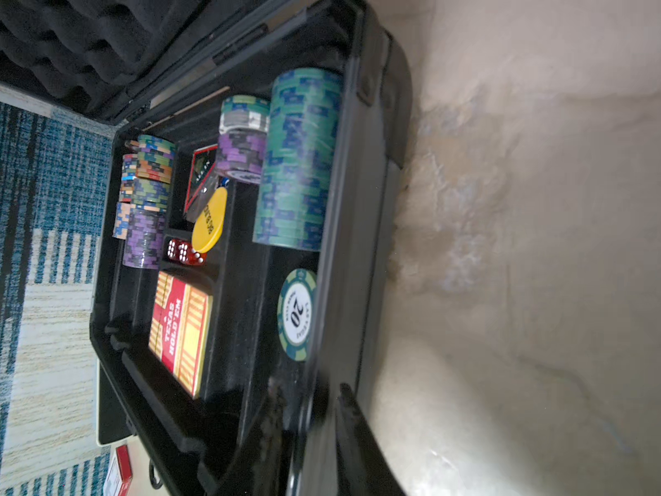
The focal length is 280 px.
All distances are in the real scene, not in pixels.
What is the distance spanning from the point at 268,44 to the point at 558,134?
0.119 meters

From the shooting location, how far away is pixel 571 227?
0.096 meters

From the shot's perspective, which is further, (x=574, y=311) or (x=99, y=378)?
(x=99, y=378)

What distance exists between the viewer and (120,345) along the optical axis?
0.827ft

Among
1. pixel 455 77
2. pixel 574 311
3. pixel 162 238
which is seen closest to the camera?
pixel 574 311

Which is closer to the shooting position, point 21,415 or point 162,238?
point 162,238

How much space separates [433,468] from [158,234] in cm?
25.7

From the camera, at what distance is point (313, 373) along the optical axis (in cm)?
9.3

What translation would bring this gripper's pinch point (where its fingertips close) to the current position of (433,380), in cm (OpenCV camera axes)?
(4.8, 0.0, 2.2)

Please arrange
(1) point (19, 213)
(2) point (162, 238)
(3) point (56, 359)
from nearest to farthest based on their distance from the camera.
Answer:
(2) point (162, 238) < (1) point (19, 213) < (3) point (56, 359)

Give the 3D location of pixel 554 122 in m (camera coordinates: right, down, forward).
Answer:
(0.076, -0.040, 0.101)

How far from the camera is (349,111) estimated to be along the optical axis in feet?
0.326

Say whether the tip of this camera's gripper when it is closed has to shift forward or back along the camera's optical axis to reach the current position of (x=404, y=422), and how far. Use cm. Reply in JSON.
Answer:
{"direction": "forward", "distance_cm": 2.7}

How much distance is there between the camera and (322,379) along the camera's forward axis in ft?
0.311

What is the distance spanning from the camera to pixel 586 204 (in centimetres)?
9.5

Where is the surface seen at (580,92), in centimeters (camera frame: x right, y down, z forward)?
(8.2, -4.8, 9.8)

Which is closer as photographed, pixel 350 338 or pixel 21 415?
pixel 350 338

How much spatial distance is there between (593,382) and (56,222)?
0.544 metres

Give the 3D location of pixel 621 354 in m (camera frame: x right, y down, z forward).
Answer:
(0.083, 0.029, 0.088)

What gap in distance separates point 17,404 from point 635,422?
0.583 metres

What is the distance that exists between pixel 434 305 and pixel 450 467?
0.057 m

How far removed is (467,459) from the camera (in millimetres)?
108

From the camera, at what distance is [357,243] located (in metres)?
0.109

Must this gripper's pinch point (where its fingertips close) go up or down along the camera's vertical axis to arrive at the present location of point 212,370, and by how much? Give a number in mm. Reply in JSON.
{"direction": "down", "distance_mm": 25}

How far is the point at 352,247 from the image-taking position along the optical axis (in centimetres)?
10.6

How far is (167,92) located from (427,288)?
216 mm

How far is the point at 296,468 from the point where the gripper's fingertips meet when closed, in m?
0.017
